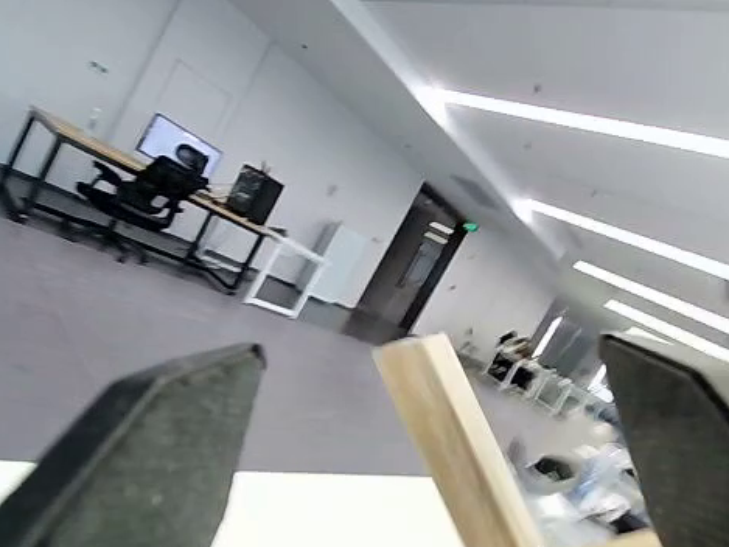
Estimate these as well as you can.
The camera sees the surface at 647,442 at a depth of 7.2 cm.
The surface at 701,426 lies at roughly 5.9 cm from the camera.
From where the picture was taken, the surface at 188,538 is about 6.5 cm away.
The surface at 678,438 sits 6.4 cm from the camera.
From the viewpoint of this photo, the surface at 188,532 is 6.5 cm away.
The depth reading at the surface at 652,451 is 7.1 cm.
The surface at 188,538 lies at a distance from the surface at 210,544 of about 0.8 cm.
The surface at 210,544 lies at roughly 7.1 cm from the camera.
